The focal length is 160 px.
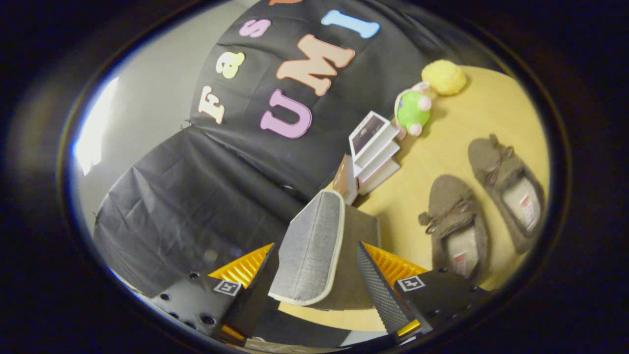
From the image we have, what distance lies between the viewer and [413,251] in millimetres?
241

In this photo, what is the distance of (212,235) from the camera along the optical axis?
692 mm

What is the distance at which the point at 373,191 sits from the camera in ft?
1.572

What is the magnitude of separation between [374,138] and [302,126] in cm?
58.3

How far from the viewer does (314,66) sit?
0.613m

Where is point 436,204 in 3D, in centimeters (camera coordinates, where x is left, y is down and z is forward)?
(-23.0, 4.8, 25.3)

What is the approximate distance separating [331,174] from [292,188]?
0.308 m

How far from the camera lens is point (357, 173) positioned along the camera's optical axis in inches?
18.97

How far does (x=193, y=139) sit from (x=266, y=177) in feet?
2.465

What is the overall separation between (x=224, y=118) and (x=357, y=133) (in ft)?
3.110

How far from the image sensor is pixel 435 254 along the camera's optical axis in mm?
194

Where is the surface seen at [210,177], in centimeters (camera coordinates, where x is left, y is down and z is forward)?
(70.8, -4.5, 88.9)

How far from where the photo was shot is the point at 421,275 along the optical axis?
63mm

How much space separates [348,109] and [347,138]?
198 millimetres

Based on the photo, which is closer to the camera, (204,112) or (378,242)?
(378,242)

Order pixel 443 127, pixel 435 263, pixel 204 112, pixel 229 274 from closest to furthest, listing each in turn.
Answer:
pixel 229 274 < pixel 435 263 < pixel 443 127 < pixel 204 112

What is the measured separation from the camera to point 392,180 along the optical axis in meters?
0.425

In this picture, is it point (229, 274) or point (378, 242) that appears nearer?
point (229, 274)

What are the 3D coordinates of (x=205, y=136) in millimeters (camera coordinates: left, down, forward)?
(917, -436, 1025)

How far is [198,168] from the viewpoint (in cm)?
88.0

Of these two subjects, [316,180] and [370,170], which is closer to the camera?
[370,170]

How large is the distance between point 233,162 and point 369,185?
3.085ft

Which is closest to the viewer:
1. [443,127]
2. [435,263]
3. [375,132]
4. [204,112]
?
[435,263]
